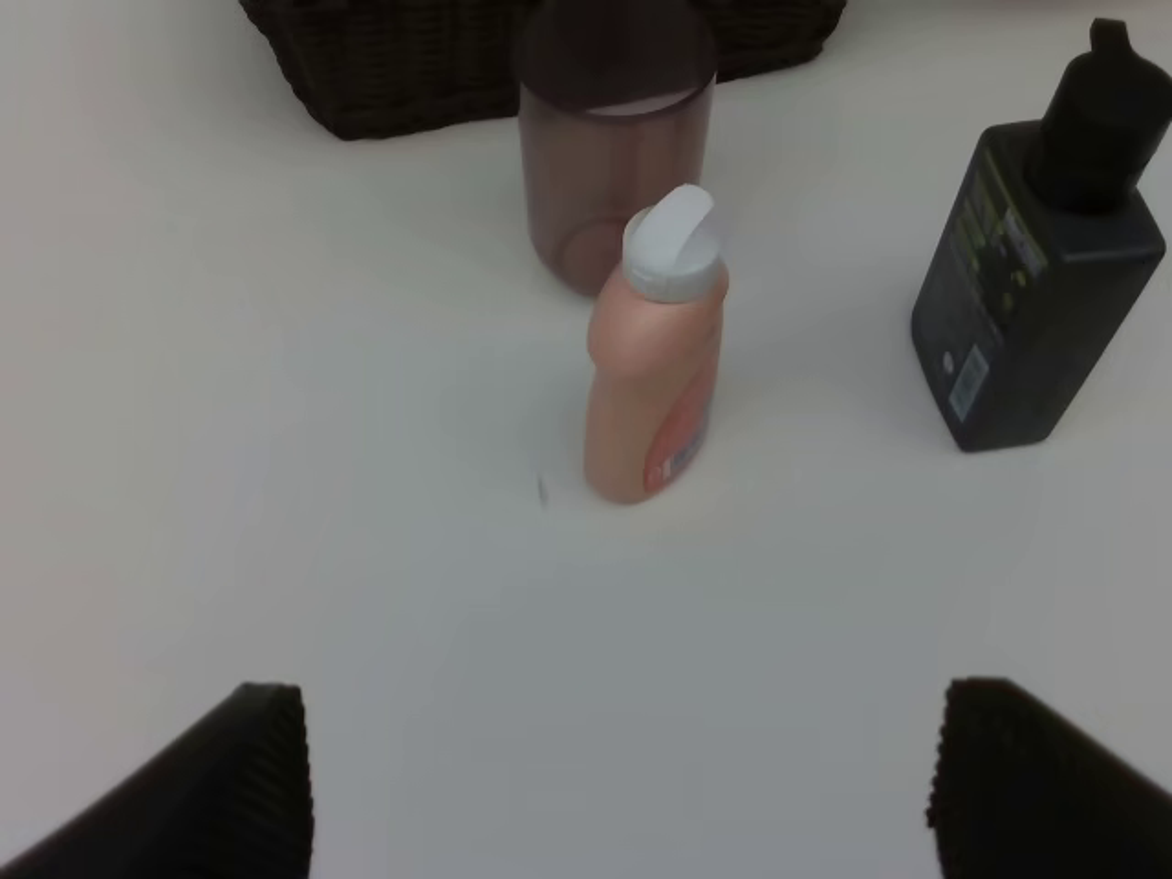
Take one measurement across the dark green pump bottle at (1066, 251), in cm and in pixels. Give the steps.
Physical size: about 6.7 cm
Opposite edges: (960, 187), (1138, 296)
Apparent size = sqrt((1138 - 960)^2 + (296 - 187)^2) = 209 px
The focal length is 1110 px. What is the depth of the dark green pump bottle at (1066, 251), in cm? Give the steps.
Depth = focal length * physical size / apparent size = 1110 * 6.7 / 209 = 35.6 cm
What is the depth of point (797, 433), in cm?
42.2
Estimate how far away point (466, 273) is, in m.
0.46
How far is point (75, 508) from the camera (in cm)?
38.7
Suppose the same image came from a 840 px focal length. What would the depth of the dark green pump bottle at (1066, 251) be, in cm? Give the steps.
Depth = focal length * physical size / apparent size = 840 * 6.7 / 209 = 26.9 cm
